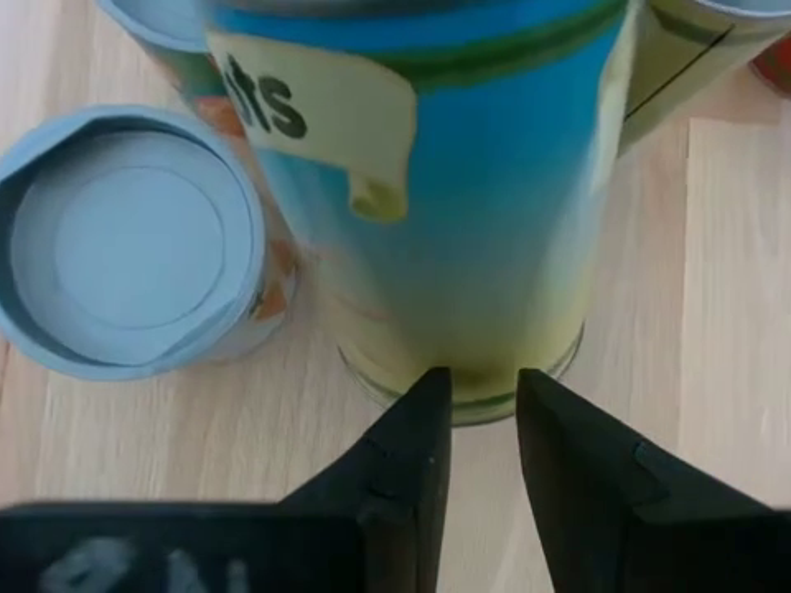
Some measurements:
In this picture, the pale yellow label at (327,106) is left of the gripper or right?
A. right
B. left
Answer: B. left
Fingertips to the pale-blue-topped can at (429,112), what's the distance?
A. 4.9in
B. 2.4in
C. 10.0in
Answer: B. 2.4in
